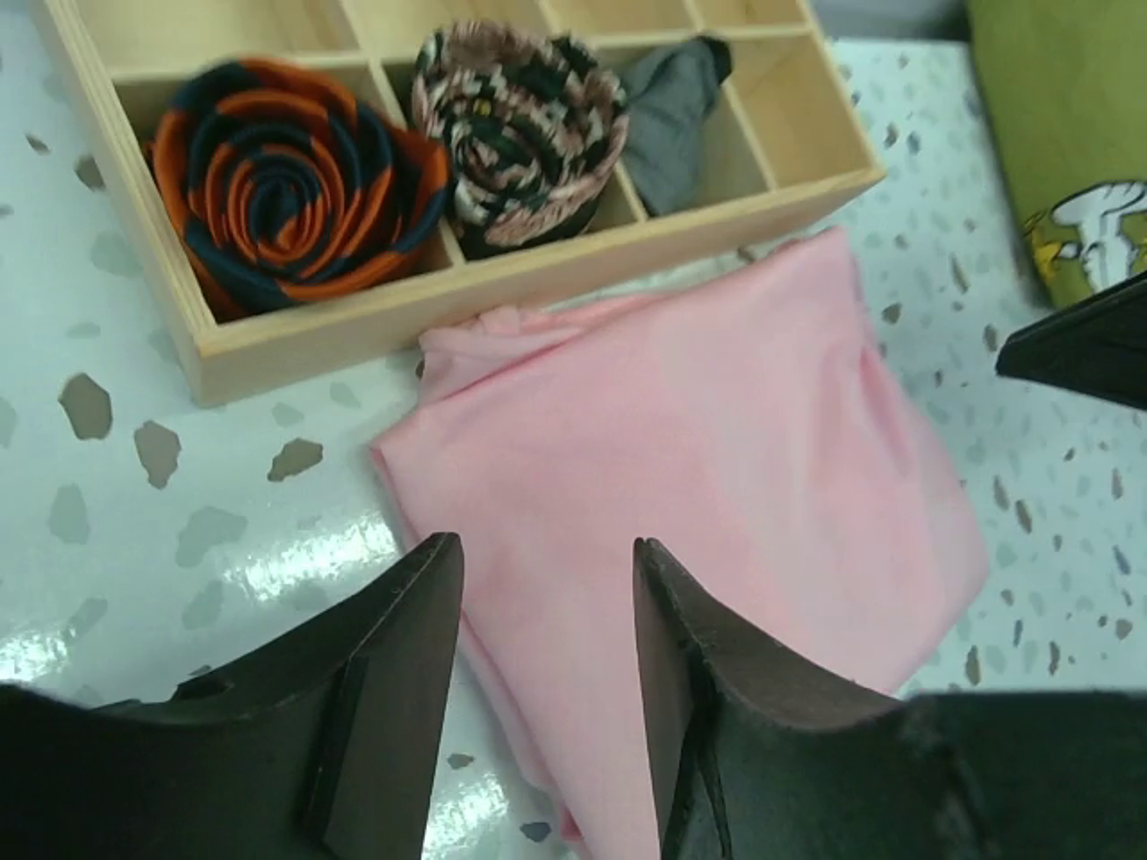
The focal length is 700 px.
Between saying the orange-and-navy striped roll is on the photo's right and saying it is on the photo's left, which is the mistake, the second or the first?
the first
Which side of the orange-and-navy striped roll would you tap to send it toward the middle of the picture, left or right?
left
